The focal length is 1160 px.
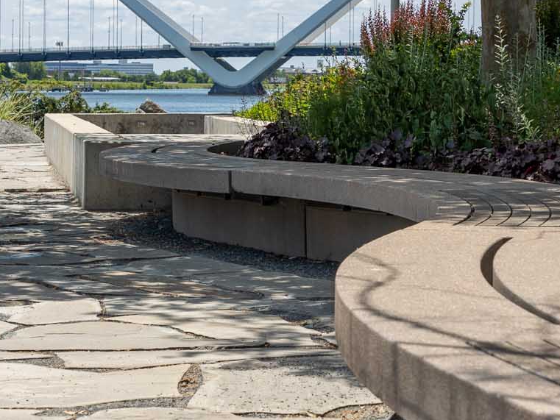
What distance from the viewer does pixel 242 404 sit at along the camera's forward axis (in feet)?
11.9

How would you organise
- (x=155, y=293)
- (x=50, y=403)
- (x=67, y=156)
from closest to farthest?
(x=50, y=403)
(x=155, y=293)
(x=67, y=156)

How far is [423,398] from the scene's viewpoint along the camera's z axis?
2.22 metres

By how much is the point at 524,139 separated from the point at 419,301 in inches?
158

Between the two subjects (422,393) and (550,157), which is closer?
(422,393)

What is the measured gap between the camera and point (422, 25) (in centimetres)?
896

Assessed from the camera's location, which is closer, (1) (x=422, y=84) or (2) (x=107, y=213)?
(1) (x=422, y=84)

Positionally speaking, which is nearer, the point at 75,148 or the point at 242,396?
the point at 242,396

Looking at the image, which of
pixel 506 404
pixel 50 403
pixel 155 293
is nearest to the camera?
pixel 506 404

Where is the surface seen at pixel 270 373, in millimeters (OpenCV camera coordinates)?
(-31, 554, 4017)

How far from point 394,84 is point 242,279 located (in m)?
2.27

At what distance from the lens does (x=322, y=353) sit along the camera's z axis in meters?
4.33

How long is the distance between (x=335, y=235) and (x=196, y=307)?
1.43 meters

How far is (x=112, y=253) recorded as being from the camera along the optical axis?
6.85 meters

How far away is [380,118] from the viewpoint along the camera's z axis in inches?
295

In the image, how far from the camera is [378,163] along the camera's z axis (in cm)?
700

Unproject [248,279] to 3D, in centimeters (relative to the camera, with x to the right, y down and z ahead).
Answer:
(-16, 35, 594)

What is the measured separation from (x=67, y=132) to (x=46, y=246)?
3.68 m

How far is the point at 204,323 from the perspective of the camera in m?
4.81

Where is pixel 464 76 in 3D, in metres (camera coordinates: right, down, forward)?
(1.19, -0.86, 7.40)

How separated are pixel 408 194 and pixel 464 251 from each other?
166cm

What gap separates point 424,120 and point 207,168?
4.95 ft

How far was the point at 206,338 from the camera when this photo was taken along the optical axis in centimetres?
452
